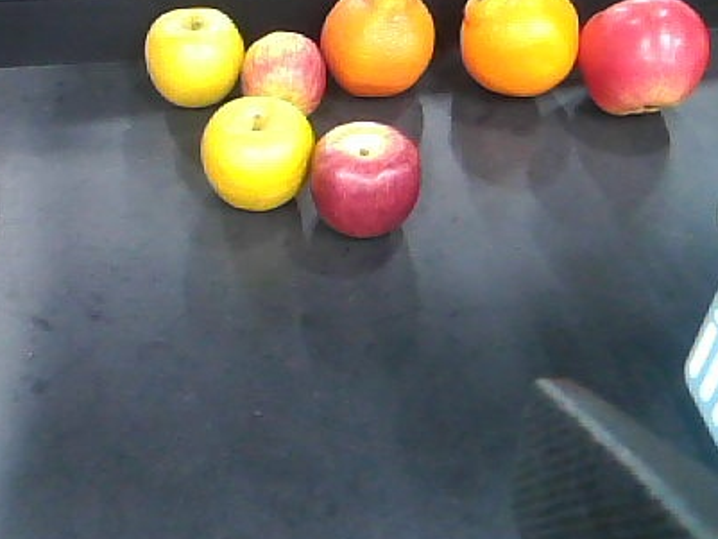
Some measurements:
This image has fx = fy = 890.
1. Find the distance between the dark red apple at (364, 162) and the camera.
59.2 cm.
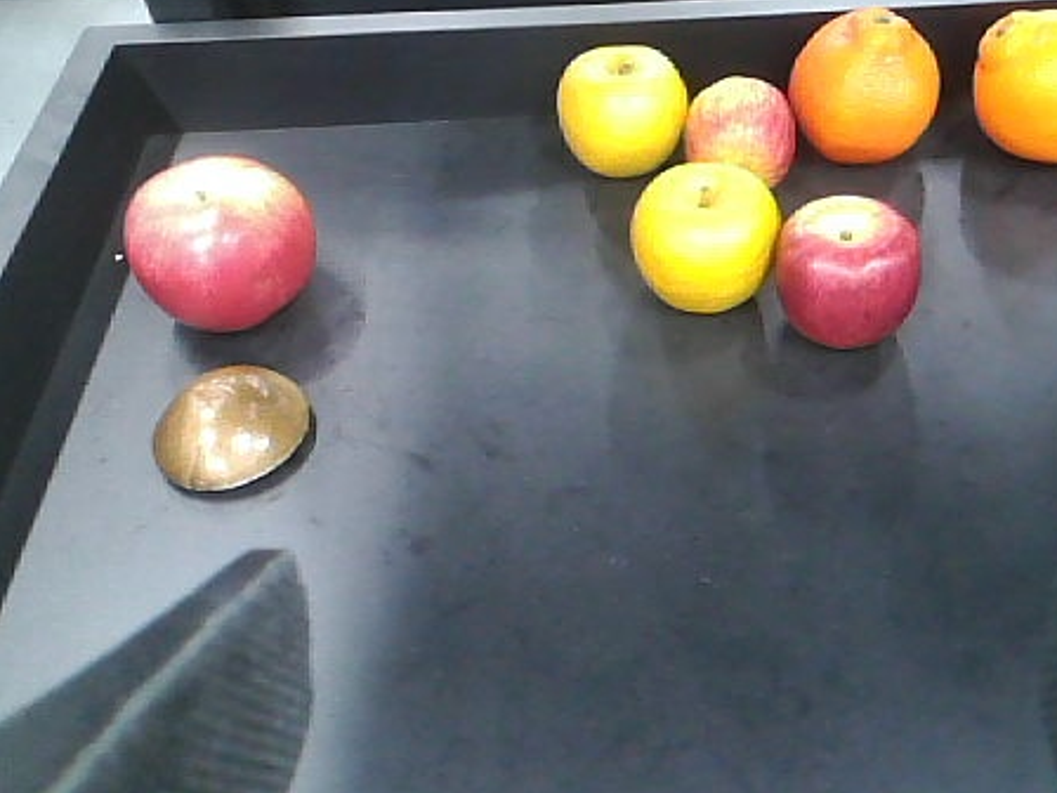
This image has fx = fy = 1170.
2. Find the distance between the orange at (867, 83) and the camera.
69.4 cm.
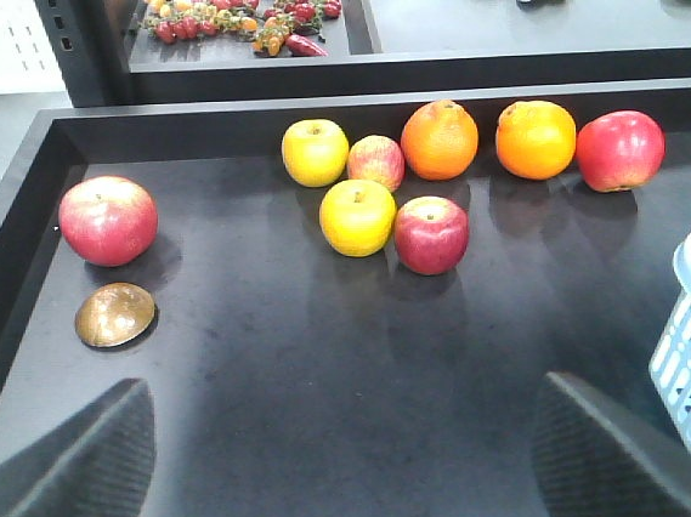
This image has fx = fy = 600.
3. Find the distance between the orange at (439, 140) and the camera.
69.4 cm.
